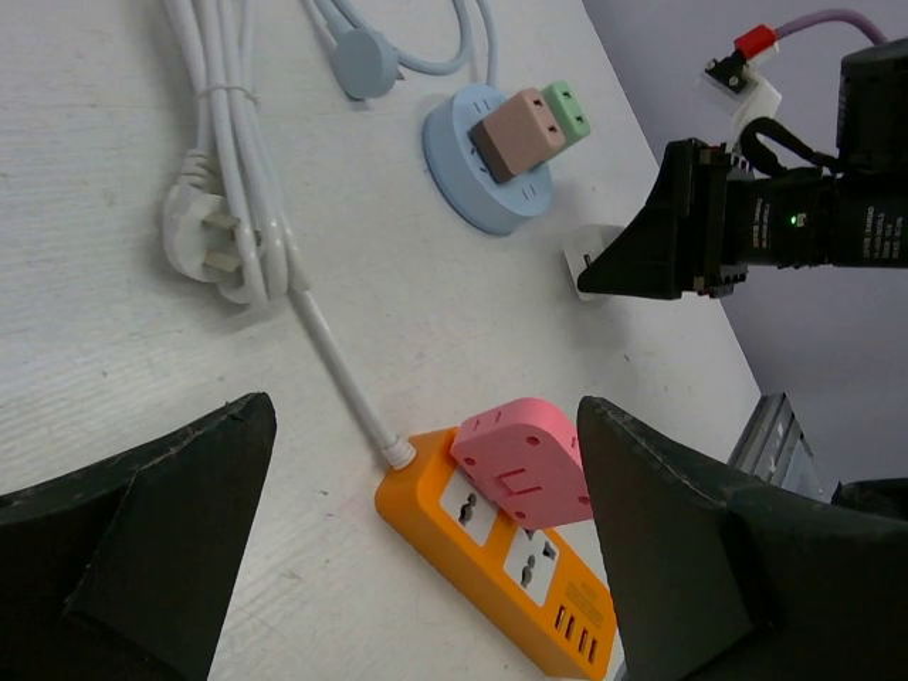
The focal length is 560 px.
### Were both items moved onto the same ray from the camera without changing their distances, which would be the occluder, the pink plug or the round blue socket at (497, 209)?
The pink plug

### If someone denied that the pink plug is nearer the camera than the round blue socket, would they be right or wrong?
Wrong

